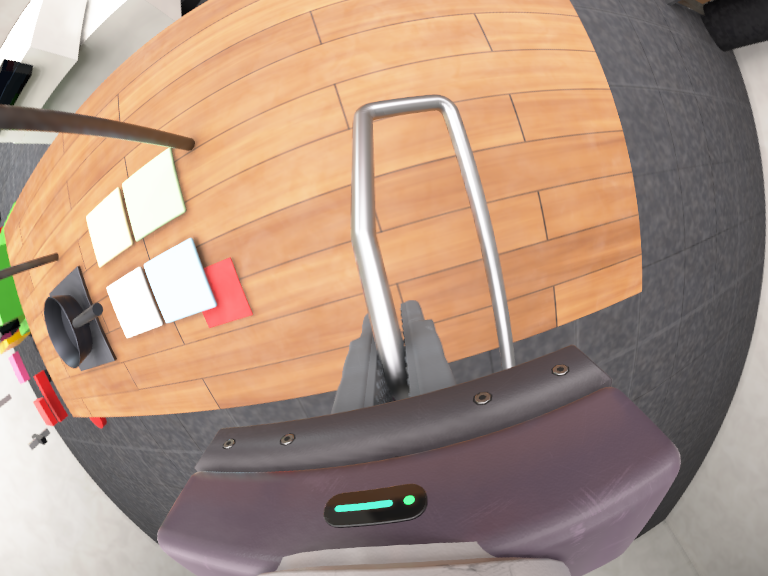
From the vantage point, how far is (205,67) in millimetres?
299

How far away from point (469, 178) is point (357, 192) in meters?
0.085

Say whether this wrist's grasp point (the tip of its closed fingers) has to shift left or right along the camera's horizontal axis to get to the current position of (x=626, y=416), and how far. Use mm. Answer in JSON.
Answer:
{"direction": "right", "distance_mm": 38}

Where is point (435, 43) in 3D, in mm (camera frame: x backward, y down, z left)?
(-296, -326, -69)

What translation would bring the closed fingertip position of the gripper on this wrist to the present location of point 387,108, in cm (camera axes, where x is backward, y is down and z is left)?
(3.1, -12.9, 0.5)

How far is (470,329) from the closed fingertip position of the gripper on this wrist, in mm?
253

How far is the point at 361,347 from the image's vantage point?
135 millimetres

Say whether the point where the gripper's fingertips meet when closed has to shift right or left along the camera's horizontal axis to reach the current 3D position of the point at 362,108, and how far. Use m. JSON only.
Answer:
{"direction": "left", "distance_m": 0.020}

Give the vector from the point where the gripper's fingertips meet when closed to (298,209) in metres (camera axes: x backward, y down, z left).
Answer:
(-0.179, -0.124, 0.118)

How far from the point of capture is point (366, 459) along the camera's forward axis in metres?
0.055

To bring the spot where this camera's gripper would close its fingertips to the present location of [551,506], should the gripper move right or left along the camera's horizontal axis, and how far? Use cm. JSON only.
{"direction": "right", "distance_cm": 1.8}

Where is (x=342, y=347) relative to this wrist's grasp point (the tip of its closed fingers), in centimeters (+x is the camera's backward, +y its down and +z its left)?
(-23.2, 6.3, 6.7)

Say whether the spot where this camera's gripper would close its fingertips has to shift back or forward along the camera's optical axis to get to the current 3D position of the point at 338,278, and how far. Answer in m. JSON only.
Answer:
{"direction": "forward", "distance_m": 0.204}

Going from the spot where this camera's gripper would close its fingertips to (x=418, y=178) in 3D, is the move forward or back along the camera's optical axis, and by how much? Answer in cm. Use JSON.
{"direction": "forward", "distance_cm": 16.6}

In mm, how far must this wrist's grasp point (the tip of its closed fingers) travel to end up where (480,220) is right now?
87

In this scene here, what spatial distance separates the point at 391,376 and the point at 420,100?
0.523 ft

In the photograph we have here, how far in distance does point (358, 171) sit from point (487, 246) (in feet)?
0.335

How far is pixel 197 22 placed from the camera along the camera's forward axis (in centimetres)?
27.1

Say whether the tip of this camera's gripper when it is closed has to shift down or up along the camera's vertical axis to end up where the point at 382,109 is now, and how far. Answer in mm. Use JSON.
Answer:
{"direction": "up", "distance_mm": 127}

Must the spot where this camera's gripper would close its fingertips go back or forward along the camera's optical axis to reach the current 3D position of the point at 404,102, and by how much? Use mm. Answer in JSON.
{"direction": "back", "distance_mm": 29}
